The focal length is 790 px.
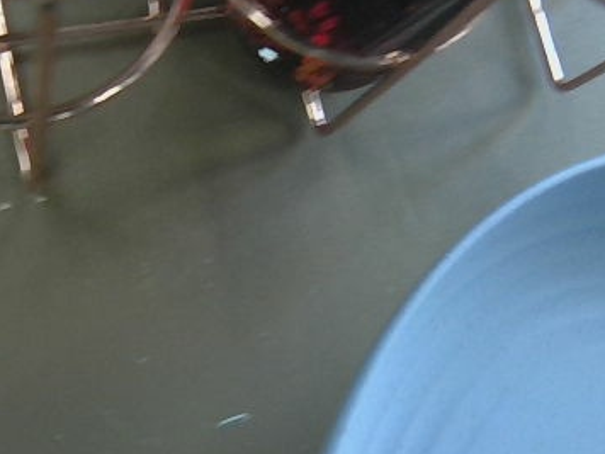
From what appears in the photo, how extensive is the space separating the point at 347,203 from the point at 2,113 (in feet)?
0.353

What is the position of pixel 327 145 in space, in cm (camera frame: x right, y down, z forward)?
(0.8, -2.6, 25.4)

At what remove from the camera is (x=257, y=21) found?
7.40 inches

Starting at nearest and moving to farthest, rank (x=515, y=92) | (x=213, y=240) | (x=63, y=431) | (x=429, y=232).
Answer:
(x=63, y=431)
(x=213, y=240)
(x=429, y=232)
(x=515, y=92)

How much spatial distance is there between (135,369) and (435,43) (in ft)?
0.388

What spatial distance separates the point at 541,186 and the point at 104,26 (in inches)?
5.18

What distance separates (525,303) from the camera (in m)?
0.212

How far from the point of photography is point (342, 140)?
25.6cm

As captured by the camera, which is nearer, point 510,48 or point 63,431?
point 63,431

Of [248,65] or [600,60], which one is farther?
[600,60]

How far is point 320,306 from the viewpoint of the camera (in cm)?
24.2

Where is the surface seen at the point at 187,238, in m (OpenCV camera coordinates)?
(-0.034, 0.004, 0.233)

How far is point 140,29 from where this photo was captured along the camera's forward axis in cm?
24.0

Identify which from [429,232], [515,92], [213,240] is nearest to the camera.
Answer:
[213,240]

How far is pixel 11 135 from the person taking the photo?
221mm

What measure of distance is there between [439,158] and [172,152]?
0.089 meters

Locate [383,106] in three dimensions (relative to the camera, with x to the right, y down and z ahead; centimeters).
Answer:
(2.6, -3.9, 26.3)

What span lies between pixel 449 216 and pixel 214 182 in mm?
79

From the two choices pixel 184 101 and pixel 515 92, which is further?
pixel 515 92

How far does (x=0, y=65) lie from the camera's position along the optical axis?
0.223m

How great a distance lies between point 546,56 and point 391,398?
0.506ft

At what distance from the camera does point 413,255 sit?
0.256m

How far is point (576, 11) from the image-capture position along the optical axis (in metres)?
0.295
